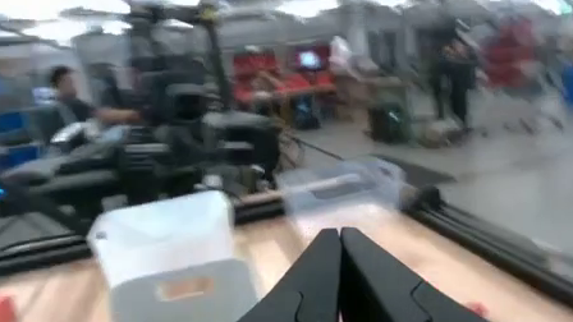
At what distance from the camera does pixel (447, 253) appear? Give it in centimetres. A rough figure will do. I'd estimate 55 centimetres.
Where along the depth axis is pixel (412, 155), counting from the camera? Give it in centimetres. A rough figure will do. Roughly 446 centimetres.
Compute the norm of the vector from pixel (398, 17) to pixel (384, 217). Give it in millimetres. Just about 4574 millimetres.
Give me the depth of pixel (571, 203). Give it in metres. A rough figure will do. 2.68 metres or so.
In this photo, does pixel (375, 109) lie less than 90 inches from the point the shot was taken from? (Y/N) N
